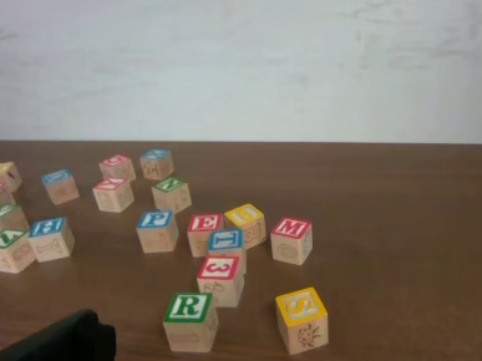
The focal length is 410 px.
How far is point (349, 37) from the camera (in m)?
0.55
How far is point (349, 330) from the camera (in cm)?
31.0
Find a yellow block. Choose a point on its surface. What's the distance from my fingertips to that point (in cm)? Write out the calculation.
Where the fingertips would meet: at (299, 335), depth ≈ 9.5 cm
Yellow block: at (302, 308), depth ≈ 29.2 cm
Forward = object depth − fingertip depth = 29.2 − 9.5 = 19.7 cm
Right of the fingertips ≈ 0.1 cm
Down from the fingertips ≈ 5.3 cm
Distance = √(forward² + right² + down²) = √(19.7² + 0.1² + 5.3²) = 20.4 cm
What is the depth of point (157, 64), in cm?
60.8
